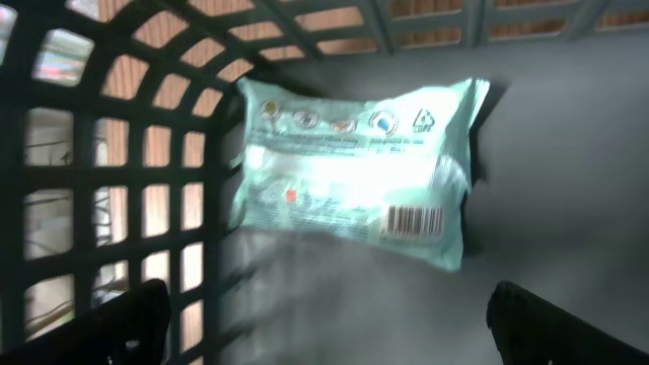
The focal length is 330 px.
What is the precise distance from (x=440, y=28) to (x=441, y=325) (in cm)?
13.9

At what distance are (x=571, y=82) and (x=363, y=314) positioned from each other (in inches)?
5.79

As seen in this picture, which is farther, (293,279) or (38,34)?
(293,279)

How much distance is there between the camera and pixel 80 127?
0.409 feet

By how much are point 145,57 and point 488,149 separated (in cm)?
15.8

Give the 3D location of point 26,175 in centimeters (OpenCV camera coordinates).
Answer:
(-10.3, -0.2, 11.1)

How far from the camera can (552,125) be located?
0.470ft

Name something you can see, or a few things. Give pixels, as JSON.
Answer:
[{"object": "pale green plastic packet", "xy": [354, 166]}, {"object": "grey mesh basket", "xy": [568, 183]}]

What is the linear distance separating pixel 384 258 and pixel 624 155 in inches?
4.42

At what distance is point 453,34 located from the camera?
0.464ft

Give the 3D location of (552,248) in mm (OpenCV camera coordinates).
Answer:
(100, 29, 145)

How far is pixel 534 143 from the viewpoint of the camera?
146 mm

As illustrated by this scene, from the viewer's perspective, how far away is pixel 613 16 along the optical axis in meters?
0.120

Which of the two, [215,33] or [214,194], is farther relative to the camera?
[214,194]

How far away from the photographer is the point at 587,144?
0.456ft

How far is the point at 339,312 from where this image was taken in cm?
18.3

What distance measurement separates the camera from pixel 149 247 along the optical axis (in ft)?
0.538

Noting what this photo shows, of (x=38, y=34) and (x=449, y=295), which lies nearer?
(x=38, y=34)
